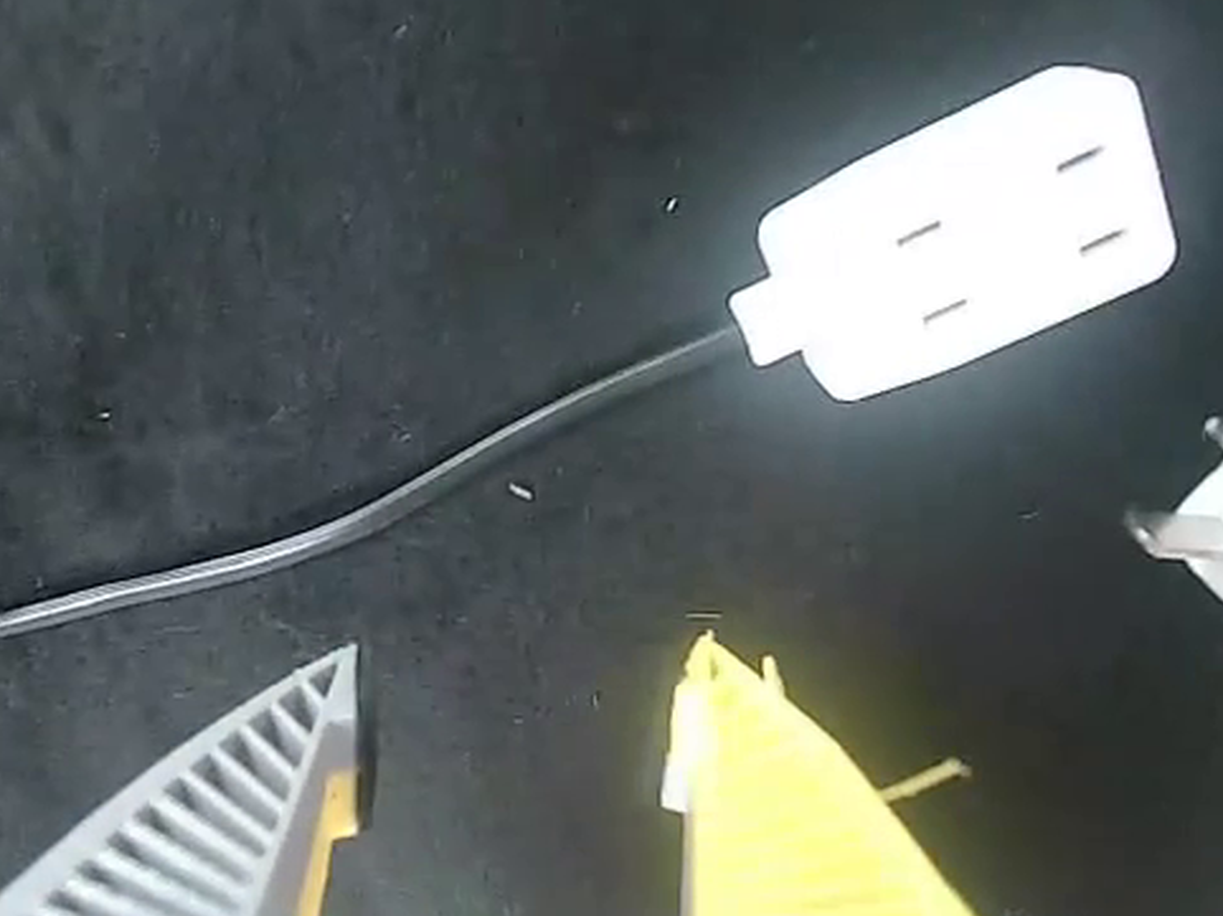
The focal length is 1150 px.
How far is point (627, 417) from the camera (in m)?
0.181
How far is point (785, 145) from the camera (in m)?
0.166
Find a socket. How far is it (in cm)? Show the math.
Location: (965, 229)
Endpoints: (905, 136), (1000, 350)
Size in pixels = √((1000 − 905)² + (350 − 136)²) = 234 px
True size ≈ 3.2 cm
Distance from the camera = focal length × true size / size in pixels = 1150 × 3.2 / 234 = 15.7 cm
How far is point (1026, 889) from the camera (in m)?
0.218
